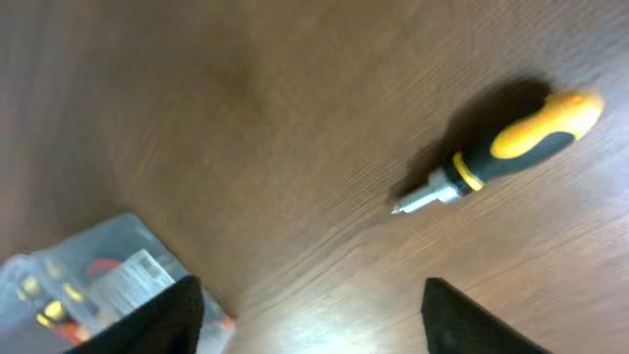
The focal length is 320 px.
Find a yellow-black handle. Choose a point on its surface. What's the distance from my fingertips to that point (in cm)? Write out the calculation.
Where the fingertips would meet: at (311, 293), depth ≈ 9.5 cm
Yellow-black handle: at (518, 147), depth ≈ 16.1 cm
Ahead = object depth - fingertip depth = 16.1 - 9.5 = 6.6 cm
Right of the fingertips ≈ 10.5 cm
Down from the fingertips ≈ -5.0 cm
Total distance = √(ahead² + right² + down²) = √(6.6² + 10.5² + (-5.0)²) = 13.4 cm
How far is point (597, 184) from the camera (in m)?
0.180
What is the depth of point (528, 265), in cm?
21.1
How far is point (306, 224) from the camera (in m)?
0.255
